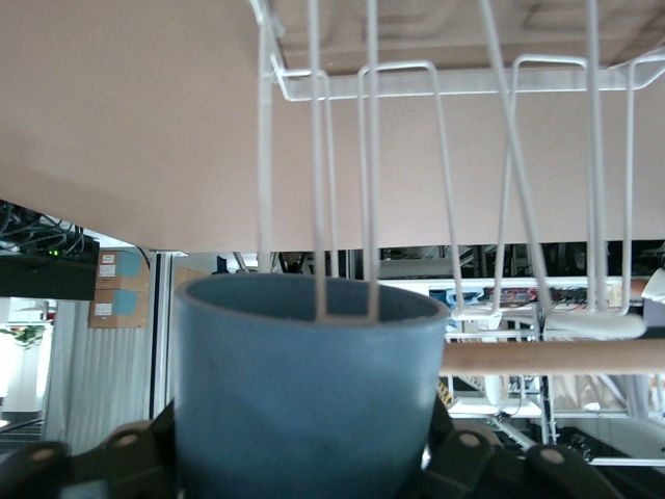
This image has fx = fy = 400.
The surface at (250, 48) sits 227 millimetres from the camera.
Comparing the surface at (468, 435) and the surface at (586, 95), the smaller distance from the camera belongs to the surface at (468, 435).
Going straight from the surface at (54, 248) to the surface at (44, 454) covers 709 millimetres.
